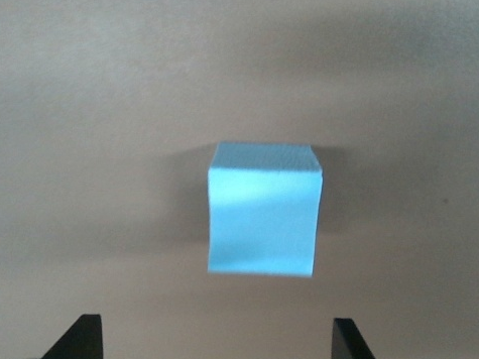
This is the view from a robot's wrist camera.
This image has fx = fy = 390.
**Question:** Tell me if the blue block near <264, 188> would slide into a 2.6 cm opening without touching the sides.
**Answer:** No

